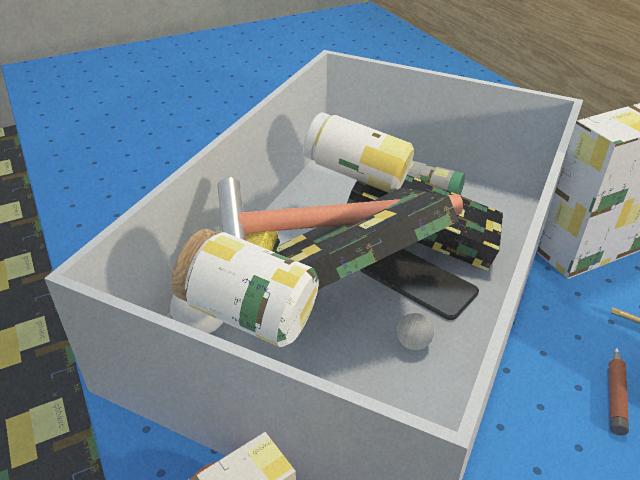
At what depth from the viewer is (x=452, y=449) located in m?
0.437

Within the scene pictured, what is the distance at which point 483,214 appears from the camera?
842 millimetres

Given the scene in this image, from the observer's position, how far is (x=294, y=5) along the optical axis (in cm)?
311.3

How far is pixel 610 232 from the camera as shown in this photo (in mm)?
790

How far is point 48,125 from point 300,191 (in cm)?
52.3

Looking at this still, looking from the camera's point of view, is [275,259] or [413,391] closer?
[275,259]

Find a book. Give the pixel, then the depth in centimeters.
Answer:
(371, 235), 63.2 centimeters

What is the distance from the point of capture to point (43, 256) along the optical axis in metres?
2.011

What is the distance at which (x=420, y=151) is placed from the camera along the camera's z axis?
998 mm

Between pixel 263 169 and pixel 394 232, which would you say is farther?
pixel 263 169

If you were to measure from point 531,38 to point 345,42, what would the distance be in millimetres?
442

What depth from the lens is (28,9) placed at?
2478 millimetres

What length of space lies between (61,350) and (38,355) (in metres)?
0.061

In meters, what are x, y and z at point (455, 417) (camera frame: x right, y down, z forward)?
(0.143, 0.188, 0.643)

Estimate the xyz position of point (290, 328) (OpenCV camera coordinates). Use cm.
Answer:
(-2.6, 7.9, 54.5)

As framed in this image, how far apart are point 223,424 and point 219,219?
0.311m

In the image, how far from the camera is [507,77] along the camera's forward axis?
4.217ft

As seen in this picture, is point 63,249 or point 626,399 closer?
point 626,399
